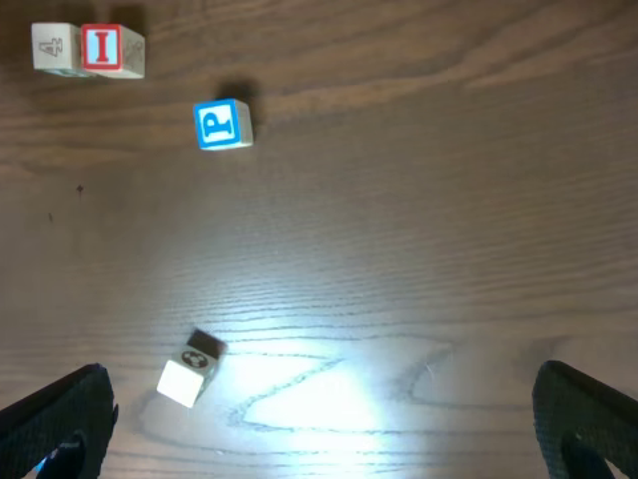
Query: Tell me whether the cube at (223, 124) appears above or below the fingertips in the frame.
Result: above
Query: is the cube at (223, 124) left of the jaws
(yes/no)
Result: yes
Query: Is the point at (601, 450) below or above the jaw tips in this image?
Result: below
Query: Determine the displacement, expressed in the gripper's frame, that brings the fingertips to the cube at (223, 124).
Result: left: 6.3 centimeters, then up: 2.0 centimeters, then forward: 21.9 centimeters
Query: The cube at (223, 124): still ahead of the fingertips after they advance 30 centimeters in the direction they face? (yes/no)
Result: no
